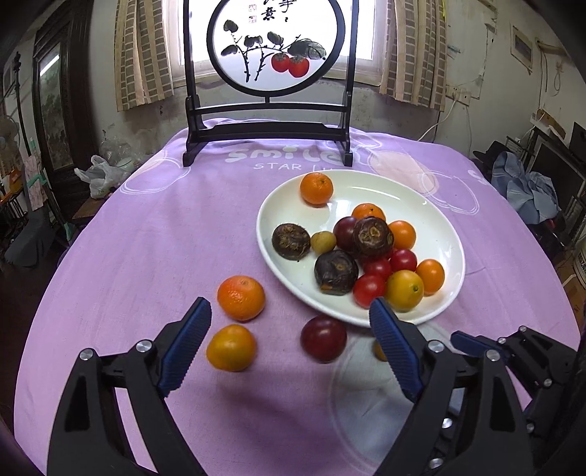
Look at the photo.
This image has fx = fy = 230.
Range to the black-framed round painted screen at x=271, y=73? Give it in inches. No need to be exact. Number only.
14

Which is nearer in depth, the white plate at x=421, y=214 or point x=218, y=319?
point x=218, y=319

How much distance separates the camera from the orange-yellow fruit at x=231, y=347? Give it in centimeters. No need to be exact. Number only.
15

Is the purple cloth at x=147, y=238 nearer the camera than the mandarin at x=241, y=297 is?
no

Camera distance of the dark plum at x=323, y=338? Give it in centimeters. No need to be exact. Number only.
16

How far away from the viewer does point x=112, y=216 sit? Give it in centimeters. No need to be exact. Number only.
29

